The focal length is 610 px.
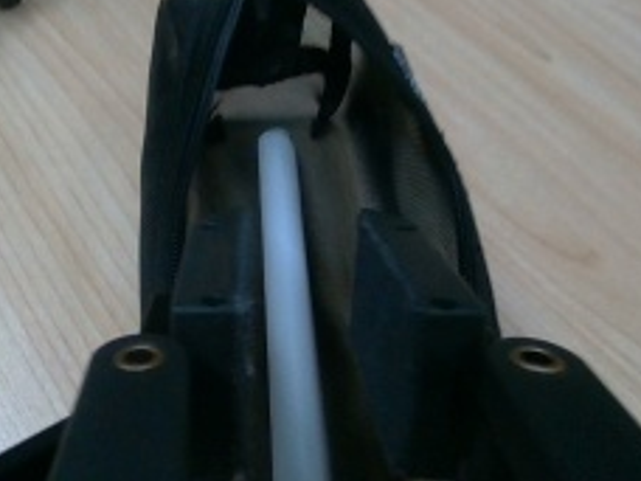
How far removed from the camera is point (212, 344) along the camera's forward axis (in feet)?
0.242

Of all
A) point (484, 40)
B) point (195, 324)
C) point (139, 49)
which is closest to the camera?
point (195, 324)

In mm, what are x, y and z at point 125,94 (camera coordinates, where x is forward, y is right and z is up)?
(236, -78, 59)

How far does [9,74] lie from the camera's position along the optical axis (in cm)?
23.6

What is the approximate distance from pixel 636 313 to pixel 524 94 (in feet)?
0.314

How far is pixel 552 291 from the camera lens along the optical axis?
0.211 metres

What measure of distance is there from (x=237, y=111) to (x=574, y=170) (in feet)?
0.415

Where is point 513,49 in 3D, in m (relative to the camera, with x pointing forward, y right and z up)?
(0.268, 0.080, 0.080)

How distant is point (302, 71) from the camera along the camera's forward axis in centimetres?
21.5

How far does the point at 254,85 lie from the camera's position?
8.39 inches

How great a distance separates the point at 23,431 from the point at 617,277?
19.5cm

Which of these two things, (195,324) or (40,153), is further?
(40,153)

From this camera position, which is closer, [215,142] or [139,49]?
[215,142]

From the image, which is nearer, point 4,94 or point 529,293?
point 529,293

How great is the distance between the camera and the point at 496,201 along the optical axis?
0.747ft

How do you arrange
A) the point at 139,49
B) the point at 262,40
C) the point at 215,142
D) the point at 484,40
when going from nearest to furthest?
the point at 262,40
the point at 215,142
the point at 139,49
the point at 484,40

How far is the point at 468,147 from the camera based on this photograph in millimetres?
239

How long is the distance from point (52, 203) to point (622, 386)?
195 millimetres

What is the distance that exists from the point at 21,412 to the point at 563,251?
0.601 ft

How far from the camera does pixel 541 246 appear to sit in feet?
0.722

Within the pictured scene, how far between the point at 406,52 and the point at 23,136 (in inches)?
6.24

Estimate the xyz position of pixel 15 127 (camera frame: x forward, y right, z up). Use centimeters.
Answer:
(22.3, -11.8, 4.4)

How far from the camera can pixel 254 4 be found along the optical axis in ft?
0.617
